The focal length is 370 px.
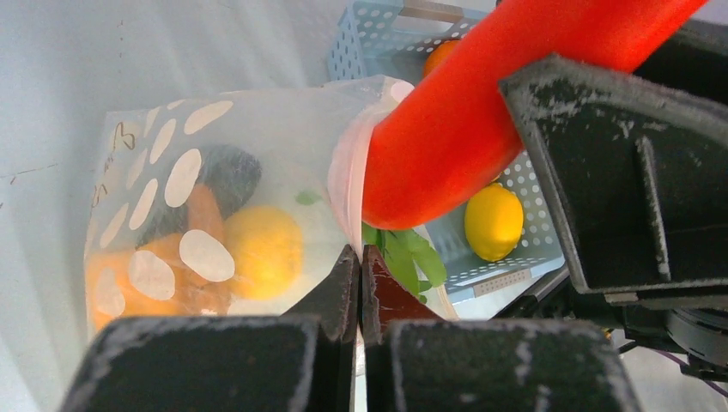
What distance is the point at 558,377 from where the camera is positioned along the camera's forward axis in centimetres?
3.1

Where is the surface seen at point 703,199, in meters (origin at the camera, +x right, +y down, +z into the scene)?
(0.088, -0.002, 0.095)

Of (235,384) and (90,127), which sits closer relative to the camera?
(235,384)

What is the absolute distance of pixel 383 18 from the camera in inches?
14.48

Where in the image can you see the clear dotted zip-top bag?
[185,223]

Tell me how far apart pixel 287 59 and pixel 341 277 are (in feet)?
1.11

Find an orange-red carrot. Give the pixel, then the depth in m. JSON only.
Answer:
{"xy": [481, 112], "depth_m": 0.100}

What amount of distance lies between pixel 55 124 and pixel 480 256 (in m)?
0.41

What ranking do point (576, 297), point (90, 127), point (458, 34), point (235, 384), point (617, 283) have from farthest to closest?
1. point (576, 297)
2. point (458, 34)
3. point (90, 127)
4. point (617, 283)
5. point (235, 384)

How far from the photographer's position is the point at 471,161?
4.37 inches

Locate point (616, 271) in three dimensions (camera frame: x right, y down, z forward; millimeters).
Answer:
(77, 20, 112)

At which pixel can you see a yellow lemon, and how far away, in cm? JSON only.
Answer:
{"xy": [494, 221], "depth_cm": 40.3}

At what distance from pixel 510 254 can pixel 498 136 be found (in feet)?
1.20

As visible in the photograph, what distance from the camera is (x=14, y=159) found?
265 millimetres

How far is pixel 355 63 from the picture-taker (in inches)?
13.67

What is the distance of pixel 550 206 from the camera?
10.6cm

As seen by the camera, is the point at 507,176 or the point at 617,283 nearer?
the point at 617,283

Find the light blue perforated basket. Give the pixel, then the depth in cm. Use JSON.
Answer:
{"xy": [532, 245], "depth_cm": 42.8}

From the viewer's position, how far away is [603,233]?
0.372 ft

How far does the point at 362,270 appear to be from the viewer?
4.52 inches

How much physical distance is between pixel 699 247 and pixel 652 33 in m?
0.06
